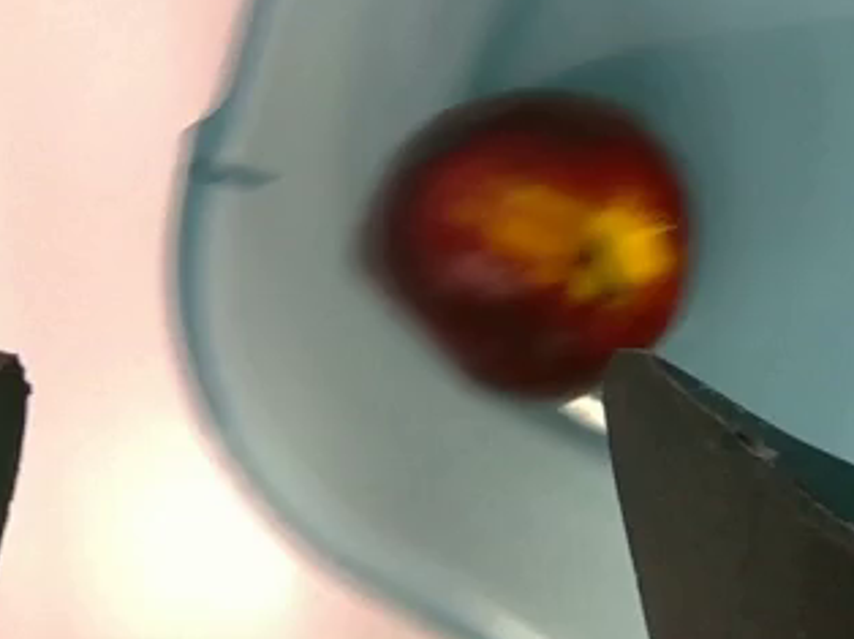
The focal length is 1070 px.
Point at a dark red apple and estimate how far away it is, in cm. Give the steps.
Location: (523, 229)
Edge pixels: (428, 127), (646, 344)
Size in pixels = √((646 − 428)² + (344 − 127)²) = 308 px
Actual size ≈ 7.3 cm
Depth = focal length × actual size / size in pixels = 1070 × 7.3 / 308 = 25.4 cm
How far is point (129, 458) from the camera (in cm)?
36.7
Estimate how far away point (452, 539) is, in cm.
30.1
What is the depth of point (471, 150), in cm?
25.1
